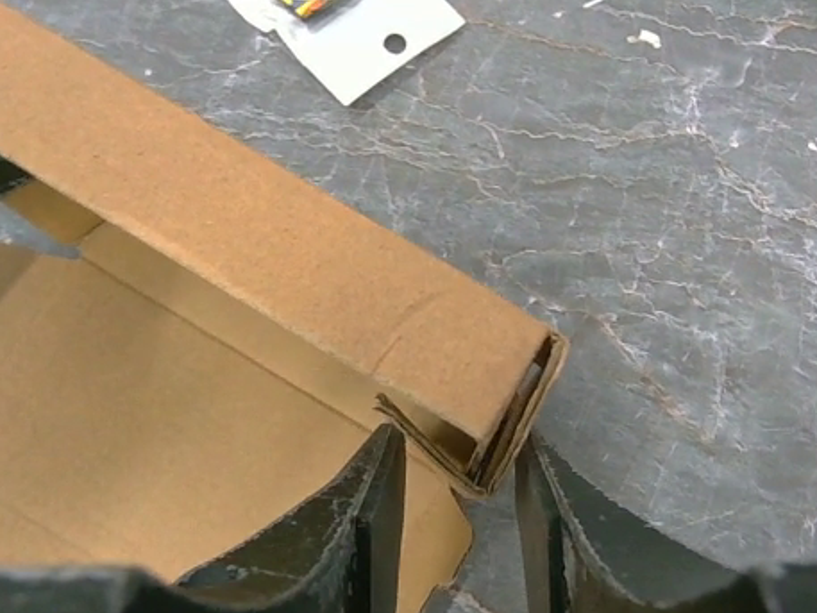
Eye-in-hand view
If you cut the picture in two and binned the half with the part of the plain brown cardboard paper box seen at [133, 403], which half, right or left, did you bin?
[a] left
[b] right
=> [a]
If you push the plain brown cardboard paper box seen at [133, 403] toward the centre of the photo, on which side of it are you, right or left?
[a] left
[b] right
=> [a]
